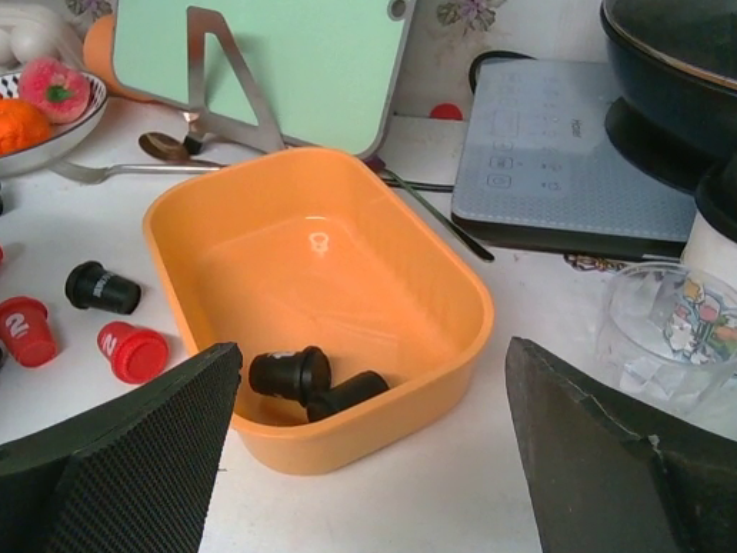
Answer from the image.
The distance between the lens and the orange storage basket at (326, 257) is 44 cm.
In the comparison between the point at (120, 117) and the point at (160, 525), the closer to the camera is the point at (160, 525).
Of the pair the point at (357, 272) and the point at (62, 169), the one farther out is the point at (62, 169).
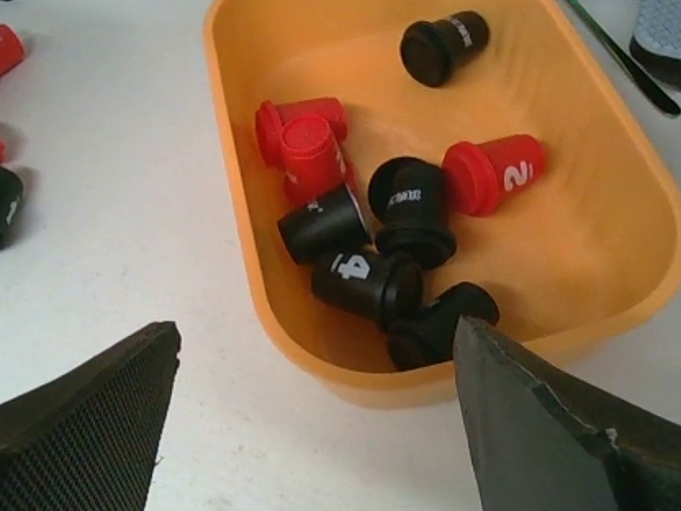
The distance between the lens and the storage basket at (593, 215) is 29 cm.
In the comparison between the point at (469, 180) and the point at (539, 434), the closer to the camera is the point at (539, 434).
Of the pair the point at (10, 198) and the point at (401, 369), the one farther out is the point at (10, 198).
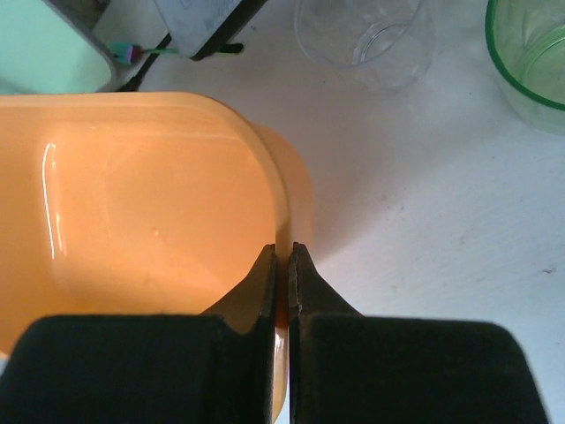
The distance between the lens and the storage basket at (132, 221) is 23 cm.
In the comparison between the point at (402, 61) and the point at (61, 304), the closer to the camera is the point at (402, 61).
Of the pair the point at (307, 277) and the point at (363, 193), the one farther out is the point at (363, 193).
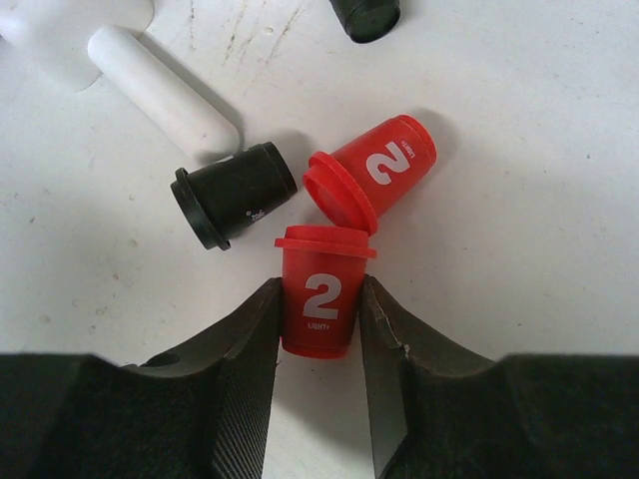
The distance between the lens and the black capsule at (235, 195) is 14 cm.
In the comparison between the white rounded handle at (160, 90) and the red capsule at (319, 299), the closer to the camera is the red capsule.
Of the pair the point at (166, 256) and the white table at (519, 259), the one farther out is the point at (166, 256).
